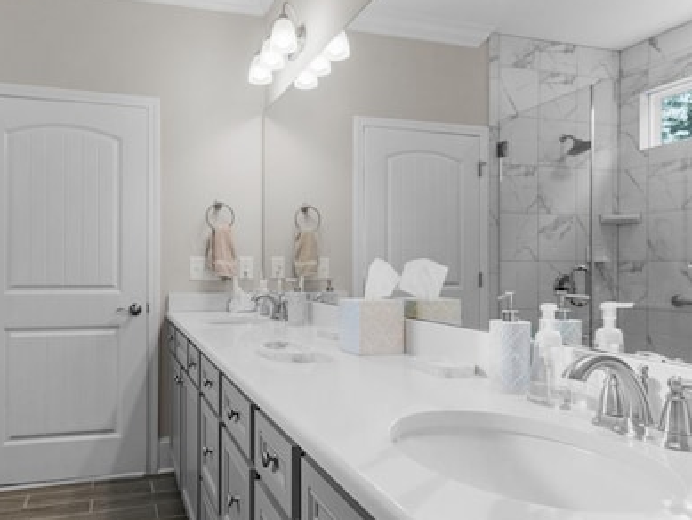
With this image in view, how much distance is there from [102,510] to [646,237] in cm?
230

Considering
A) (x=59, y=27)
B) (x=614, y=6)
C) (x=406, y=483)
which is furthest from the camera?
(x=59, y=27)

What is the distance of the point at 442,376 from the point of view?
1.32m

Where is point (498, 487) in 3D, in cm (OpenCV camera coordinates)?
(24, 37, 92)

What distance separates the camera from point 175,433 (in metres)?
2.36

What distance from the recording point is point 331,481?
77 cm

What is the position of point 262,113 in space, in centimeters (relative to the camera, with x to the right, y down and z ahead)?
(-48, -82, 300)

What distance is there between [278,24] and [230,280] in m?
1.31

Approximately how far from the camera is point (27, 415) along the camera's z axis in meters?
2.46

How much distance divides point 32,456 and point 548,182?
2.57 metres

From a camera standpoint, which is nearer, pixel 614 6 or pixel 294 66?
pixel 614 6

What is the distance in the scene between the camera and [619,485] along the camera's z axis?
0.80 meters

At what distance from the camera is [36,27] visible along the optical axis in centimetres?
252

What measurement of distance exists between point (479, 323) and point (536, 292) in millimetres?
204

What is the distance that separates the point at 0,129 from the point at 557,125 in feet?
8.12

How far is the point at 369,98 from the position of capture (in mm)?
1938

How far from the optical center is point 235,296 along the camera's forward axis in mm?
2793

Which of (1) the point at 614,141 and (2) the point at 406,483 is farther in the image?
(1) the point at 614,141

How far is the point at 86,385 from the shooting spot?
256cm

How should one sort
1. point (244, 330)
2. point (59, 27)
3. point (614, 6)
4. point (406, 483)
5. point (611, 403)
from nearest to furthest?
point (406, 483) → point (611, 403) → point (614, 6) → point (244, 330) → point (59, 27)

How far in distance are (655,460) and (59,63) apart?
113 inches

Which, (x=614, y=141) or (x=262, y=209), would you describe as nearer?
(x=614, y=141)

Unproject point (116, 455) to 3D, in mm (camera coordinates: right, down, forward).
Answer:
(-1176, 998, 2597)
